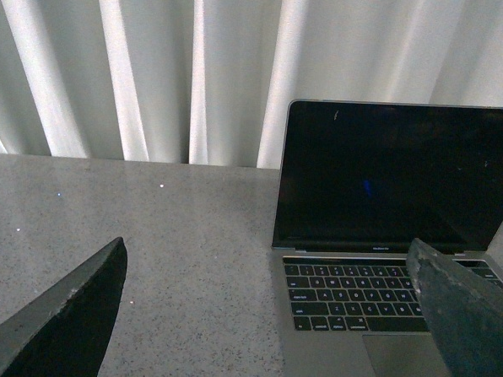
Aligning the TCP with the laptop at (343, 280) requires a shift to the right.
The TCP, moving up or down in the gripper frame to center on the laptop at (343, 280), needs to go 24 centimetres down.
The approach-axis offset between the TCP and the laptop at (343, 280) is 22 centimetres.
